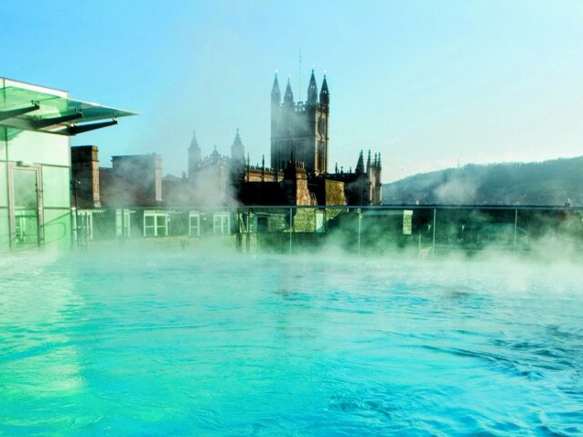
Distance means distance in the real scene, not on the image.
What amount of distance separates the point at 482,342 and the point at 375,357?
1.27m

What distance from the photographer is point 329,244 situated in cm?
1336

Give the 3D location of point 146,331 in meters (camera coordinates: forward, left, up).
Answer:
(5.57, 1.63, -1.28)

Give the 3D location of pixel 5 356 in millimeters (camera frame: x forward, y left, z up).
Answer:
(4737, 2704, -1309)

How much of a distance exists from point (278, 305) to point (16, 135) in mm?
8921

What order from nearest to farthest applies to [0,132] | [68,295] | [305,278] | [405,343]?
[405,343]
[68,295]
[305,278]
[0,132]

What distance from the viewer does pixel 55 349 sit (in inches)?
194

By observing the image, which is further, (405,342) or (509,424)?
(405,342)

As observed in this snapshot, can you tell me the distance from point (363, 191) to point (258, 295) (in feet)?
199

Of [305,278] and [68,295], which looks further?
[305,278]

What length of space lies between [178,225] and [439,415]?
2202cm

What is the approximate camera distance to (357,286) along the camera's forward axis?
8.38 meters

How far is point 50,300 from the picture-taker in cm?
719

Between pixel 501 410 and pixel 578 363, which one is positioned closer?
pixel 501 410

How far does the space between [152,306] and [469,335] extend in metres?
4.19

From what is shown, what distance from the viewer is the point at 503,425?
3.31 meters

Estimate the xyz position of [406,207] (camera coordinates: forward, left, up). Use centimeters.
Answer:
(1103, -266, 24)

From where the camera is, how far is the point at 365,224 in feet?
72.7

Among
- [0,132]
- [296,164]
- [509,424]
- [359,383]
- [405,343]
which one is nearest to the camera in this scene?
[509,424]

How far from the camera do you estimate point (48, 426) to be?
3.40 m

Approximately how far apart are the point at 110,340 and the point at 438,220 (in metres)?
23.5

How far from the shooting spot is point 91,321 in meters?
5.97

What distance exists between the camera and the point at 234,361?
4564 millimetres
